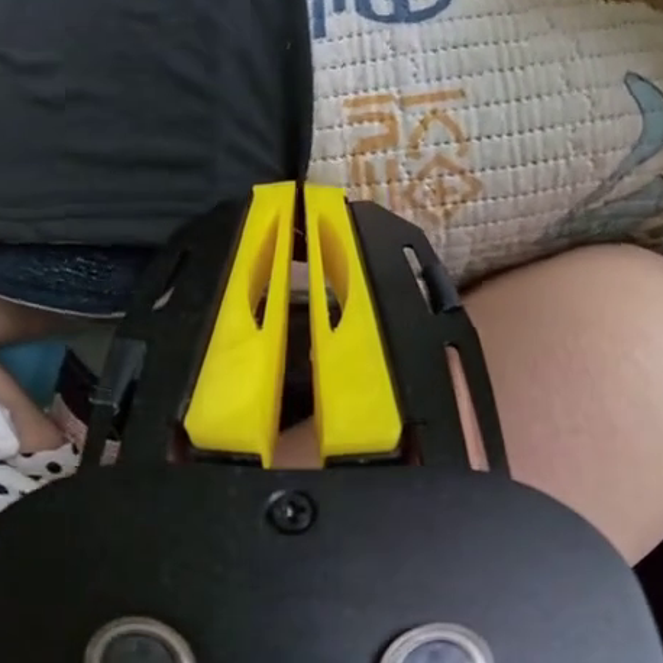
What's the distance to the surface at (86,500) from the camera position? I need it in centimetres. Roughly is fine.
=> 5cm
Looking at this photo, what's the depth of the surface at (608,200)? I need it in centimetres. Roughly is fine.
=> 20cm
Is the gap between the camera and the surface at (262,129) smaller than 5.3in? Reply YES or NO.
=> NO
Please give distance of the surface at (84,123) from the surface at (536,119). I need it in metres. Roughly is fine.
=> 0.27m
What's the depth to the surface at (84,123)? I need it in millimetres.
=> 207mm
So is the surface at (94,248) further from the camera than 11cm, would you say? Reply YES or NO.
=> YES
